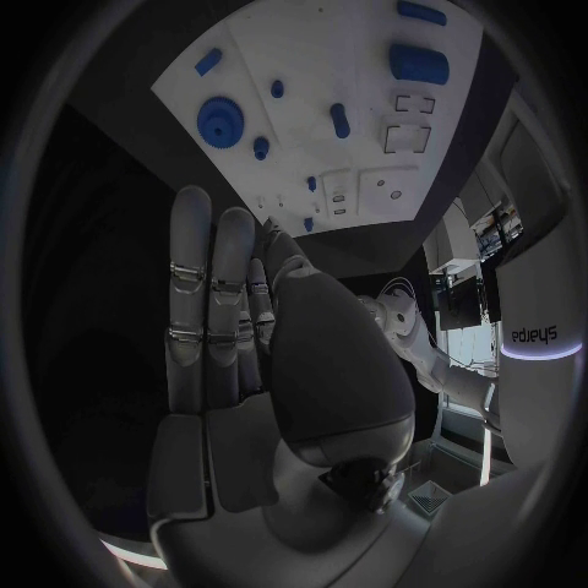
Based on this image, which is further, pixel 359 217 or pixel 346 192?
pixel 359 217

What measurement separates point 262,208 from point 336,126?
0.713ft

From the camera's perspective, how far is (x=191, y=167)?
22.1 centimetres

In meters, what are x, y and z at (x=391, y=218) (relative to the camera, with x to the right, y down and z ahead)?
(0.247, -0.144, 0.341)

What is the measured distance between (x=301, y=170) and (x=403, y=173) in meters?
0.181

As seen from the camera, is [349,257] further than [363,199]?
Yes

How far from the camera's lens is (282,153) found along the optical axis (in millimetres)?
217

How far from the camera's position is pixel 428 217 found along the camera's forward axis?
322mm

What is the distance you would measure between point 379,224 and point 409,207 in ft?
0.298

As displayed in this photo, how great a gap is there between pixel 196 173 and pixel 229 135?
112 mm

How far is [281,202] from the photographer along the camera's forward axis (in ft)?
1.028

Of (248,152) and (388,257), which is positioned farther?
(388,257)

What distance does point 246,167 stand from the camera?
0.234 meters

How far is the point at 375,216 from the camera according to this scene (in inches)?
13.37

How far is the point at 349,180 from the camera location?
25.4 cm

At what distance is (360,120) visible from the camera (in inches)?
6.39

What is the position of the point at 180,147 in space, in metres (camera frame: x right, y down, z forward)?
(-0.171, -0.181, 0.184)

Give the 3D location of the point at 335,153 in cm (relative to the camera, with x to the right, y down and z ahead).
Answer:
(7.0, -17.2, 21.5)

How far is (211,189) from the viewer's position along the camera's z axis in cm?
27.0

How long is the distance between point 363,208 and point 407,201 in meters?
0.101

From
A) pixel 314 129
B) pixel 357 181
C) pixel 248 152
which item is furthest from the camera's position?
pixel 357 181

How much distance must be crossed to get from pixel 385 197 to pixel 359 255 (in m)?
0.268

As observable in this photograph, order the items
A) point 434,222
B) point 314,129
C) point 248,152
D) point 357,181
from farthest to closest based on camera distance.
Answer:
point 434,222 → point 357,181 → point 248,152 → point 314,129
